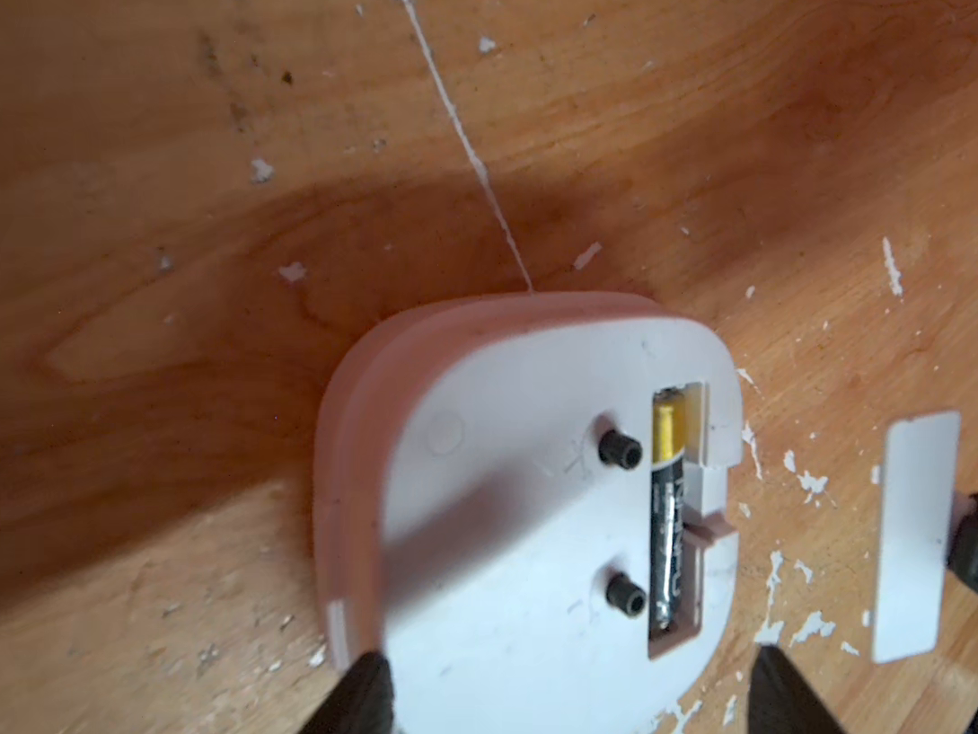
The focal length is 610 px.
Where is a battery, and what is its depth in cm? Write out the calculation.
Location: (665, 405)
Endpoints: (665, 631), (668, 390)
Apparent size = √((668 - 665)² + (631 - 390)²) = 241 px
Actual size ≈ 5.2 cm
Distance = focal length × actual size / apparent size = 610 × 5.2 / 241 = 13.2 cm
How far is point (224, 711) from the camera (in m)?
0.12
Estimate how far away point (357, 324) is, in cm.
12.5
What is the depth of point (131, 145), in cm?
9.9
